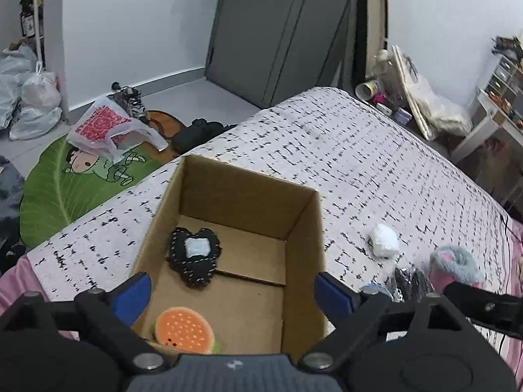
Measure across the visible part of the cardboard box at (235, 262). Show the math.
Physical size ≈ 18.3 cm
Edges: (220, 348), (252, 172)
Size in pixels = √((252 - 220)² + (348 - 172)²) = 179 px
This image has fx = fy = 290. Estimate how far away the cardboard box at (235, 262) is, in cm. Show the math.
Distance from the camera = focal length × physical size / size in pixels = 290 × 18.3 / 179 = 29.6 cm
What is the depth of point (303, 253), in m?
0.292
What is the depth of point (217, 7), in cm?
136.2
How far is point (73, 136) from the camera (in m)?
0.973
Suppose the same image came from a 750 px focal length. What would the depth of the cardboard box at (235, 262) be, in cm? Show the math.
Distance from the camera = focal length × physical size / size in pixels = 750 × 18.3 / 179 = 76.7 cm
